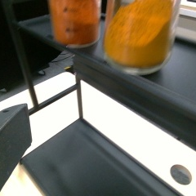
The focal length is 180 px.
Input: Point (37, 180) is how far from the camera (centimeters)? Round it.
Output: about 37cm
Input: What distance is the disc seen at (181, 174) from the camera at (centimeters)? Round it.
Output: about 39cm
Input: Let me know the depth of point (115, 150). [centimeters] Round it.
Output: about 43cm
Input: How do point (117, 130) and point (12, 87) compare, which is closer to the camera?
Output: point (117, 130)
